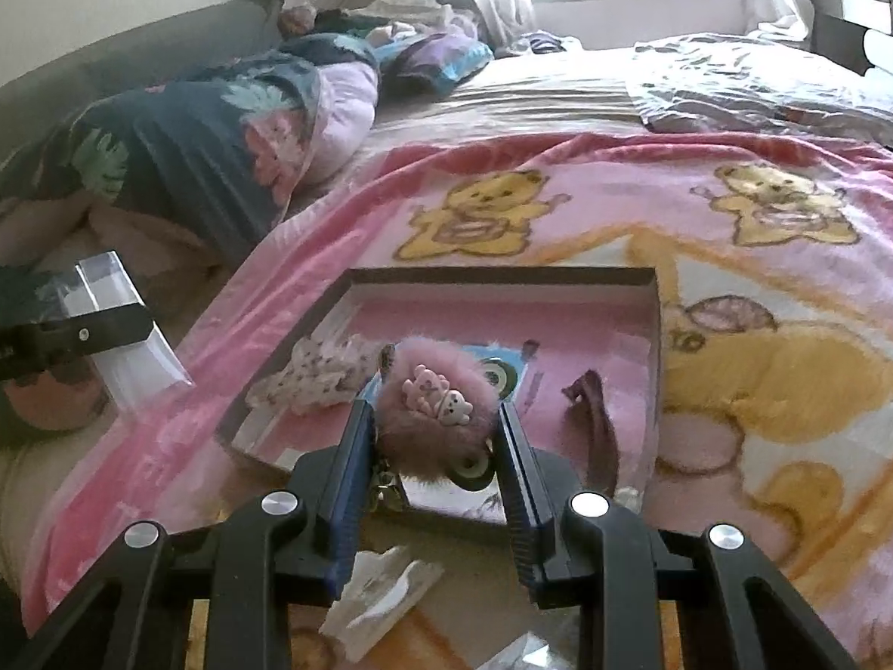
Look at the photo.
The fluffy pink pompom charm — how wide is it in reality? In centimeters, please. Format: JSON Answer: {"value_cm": 3.0}
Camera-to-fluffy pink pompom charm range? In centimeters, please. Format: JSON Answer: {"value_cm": 10.8}
